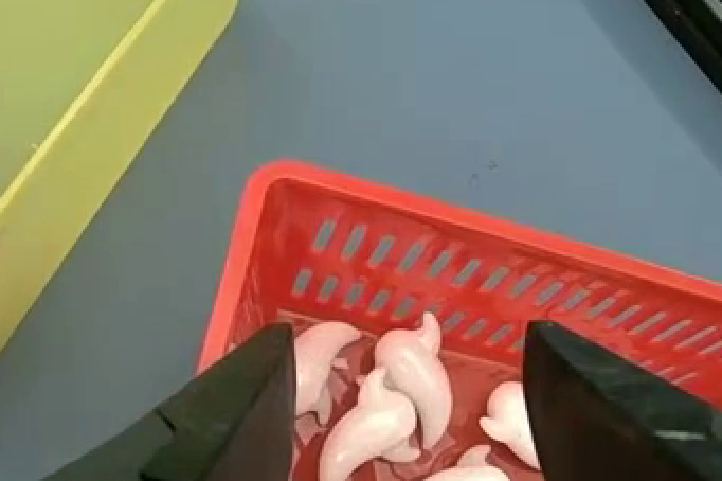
Question: Left or right: which way must the jaws travel to line up with the yellow bin at (24, 5)?
Answer: left

Question: Am I, at my fingertips, closer than 10cm to the red basket at (354, 251)? Answer yes or no.
Answer: Yes

Question: How far past the fingertips, in the pointing direction, is the yellow bin at (24, 5)? Report lengths in centimetres. Number only.
Answer: 12.0

Question: How far above or below the gripper's pointing line is the yellow bin at (24, 5) in the wrist camera image? Report lengths in centimetres.
Answer: up: 5.2

